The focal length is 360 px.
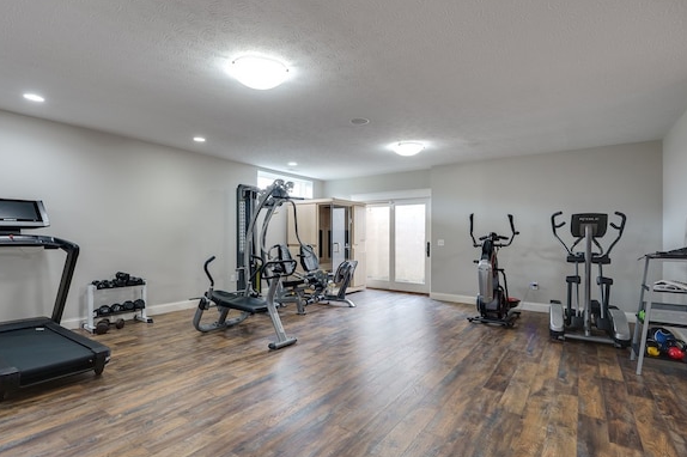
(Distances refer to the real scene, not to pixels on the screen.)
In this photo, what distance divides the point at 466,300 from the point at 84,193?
634 cm

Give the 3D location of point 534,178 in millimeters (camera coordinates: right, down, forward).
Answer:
(3189, -825, 6240)

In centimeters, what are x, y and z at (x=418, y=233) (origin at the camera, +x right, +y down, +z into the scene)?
(160, 13, 791)

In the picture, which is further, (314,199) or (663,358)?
(314,199)

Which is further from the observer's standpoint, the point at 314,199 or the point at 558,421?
the point at 314,199

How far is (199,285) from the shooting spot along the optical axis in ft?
20.0

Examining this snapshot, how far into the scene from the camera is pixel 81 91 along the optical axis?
138 inches

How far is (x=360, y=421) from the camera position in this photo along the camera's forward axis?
7.85 ft

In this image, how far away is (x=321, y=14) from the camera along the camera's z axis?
2341mm

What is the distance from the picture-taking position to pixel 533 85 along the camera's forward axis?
346 cm

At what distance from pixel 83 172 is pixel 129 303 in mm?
1867

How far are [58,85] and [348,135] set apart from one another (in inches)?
129

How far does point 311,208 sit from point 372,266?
210cm

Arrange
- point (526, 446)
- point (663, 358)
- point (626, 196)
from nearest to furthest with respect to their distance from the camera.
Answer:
1. point (526, 446)
2. point (663, 358)
3. point (626, 196)

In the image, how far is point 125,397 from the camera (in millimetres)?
2668

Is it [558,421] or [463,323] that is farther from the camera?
[463,323]

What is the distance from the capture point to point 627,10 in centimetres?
233

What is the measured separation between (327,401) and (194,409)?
96 cm

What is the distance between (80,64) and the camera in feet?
9.61

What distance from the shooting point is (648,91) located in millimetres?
3631

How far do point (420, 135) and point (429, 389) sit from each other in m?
3.40

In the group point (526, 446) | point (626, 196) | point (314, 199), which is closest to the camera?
point (526, 446)

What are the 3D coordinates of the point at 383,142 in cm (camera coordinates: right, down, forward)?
(59, -128, 550)
